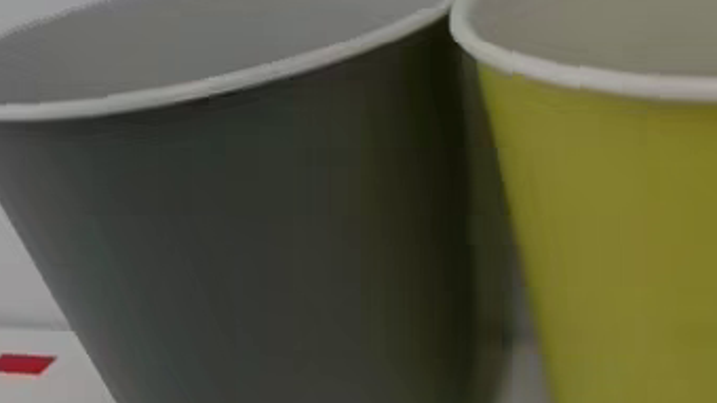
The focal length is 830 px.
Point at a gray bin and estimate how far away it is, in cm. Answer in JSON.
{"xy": [273, 237], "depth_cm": 26.9}
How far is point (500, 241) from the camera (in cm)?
45.0
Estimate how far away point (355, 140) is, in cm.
26.6
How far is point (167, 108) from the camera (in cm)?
23.4
